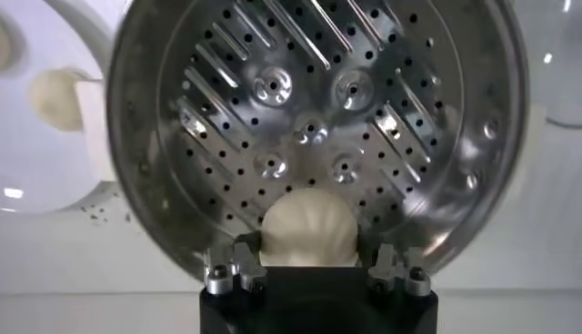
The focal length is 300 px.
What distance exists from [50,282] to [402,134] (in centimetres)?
63.2

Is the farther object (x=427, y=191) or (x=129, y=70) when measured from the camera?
(x=427, y=191)

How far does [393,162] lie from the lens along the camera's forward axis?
0.29 metres

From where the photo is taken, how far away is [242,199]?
0.31 metres

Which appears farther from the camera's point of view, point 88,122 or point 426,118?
point 426,118

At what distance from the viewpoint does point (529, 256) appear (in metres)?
0.52

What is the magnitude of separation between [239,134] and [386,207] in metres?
0.16

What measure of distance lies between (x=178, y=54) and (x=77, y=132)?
271 mm

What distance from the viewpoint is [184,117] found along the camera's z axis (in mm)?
276

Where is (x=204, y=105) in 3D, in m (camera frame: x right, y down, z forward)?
(-0.083, -0.057, 0.272)

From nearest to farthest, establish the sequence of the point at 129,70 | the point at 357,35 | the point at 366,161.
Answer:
the point at 129,70, the point at 357,35, the point at 366,161

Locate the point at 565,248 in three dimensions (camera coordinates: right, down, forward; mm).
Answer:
(467, 138, 510)

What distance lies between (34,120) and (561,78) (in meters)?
0.73

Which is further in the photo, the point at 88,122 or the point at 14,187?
the point at 14,187

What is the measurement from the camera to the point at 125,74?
20.2cm

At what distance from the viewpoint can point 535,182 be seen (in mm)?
462

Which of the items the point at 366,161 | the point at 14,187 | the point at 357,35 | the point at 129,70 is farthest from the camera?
the point at 14,187

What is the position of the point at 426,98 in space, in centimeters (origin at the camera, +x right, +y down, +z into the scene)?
(12.0, -6.4, 26.9)

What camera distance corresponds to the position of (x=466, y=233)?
0.780 feet

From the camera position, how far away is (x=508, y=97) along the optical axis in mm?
208

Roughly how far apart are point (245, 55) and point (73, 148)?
1.086 feet

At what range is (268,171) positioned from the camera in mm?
294

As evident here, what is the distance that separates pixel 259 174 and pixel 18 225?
18.26 inches
